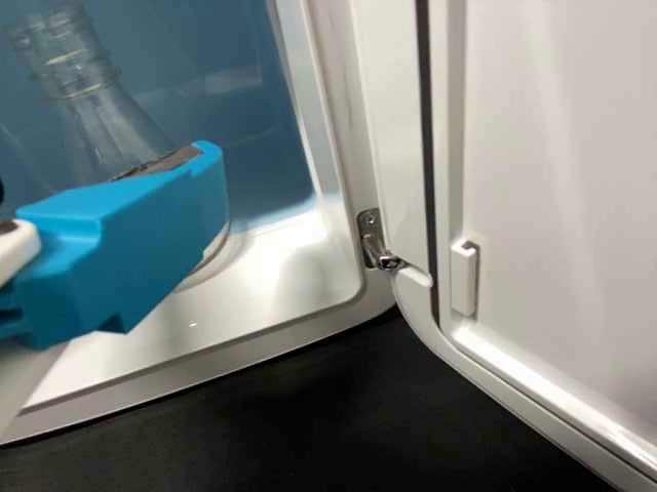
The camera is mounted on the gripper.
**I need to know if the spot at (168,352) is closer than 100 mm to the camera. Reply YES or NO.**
NO

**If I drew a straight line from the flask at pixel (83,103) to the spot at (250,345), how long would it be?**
The actual distance between the flask at pixel (83,103) and the spot at (250,345) is close to 227 mm.

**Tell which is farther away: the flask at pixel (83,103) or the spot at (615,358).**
For the flask at pixel (83,103) versus the spot at (615,358), the deeper object is the flask at pixel (83,103).

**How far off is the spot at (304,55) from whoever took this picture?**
The estimated depth of the spot at (304,55) from the camera is 174 mm.

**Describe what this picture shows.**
A blue gripper finger reaches in front of a clear glass vessel inside a white cabinet-like appliance whose door is open, on a black surface.

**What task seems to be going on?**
Placing or retrieving glassware

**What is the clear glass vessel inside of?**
The clear glass vessel is inside a white cabinet with a blue back wall.

